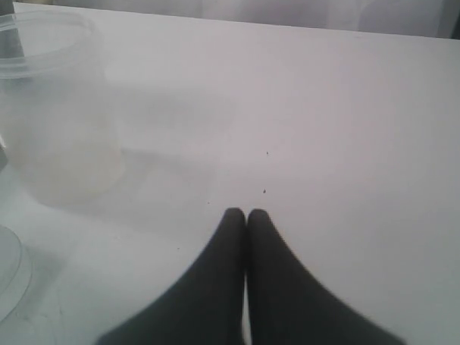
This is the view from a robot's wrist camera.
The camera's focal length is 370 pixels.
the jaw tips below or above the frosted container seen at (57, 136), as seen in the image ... Below
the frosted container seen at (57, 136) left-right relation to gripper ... Left
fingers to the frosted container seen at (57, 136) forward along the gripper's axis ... 16.1 cm
